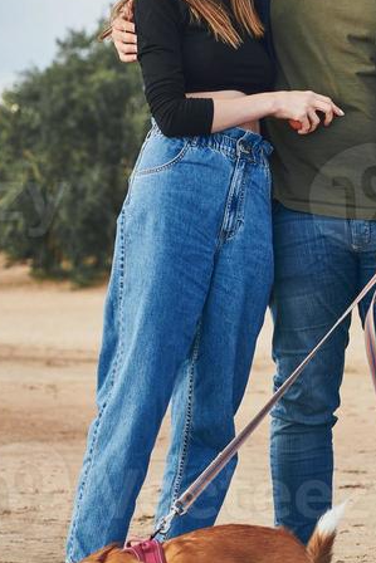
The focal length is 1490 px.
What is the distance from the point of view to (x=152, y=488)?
8.81 metres

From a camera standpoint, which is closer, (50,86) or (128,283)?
(128,283)

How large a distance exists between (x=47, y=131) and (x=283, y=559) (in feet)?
88.4

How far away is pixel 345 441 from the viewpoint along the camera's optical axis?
11.2 metres

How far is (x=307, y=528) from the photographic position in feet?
16.0

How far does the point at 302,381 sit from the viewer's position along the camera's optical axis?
4.83 metres

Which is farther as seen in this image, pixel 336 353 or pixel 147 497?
pixel 147 497

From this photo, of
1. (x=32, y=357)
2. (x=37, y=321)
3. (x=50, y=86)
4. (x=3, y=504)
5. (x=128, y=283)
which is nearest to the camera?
(x=128, y=283)

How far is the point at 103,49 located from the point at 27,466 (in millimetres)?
23192

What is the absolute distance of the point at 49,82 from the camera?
103ft

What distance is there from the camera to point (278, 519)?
16.1 ft

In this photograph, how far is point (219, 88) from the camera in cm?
449

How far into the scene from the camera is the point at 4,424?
11.9m

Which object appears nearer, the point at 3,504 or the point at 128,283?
the point at 128,283

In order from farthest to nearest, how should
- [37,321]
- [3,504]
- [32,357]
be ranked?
[37,321], [32,357], [3,504]

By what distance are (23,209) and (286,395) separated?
25.2m

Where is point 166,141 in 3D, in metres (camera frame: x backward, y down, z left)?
(-4.47, -0.42, 0.06)

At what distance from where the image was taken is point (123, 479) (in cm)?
452

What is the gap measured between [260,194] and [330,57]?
1.68ft

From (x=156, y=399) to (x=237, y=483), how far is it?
4670 millimetres

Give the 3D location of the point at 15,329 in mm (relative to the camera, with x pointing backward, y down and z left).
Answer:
(-22183, 709, 2535)

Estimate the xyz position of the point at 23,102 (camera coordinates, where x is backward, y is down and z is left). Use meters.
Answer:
(-31.61, -3.79, 3.48)

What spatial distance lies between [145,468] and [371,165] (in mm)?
1178
